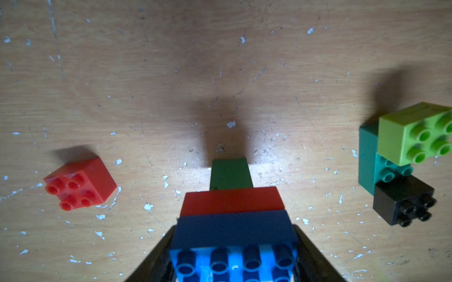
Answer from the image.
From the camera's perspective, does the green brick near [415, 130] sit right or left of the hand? right
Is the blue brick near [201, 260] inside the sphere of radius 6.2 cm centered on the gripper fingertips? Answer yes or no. Yes.
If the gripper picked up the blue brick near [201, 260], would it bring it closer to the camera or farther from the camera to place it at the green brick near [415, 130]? farther
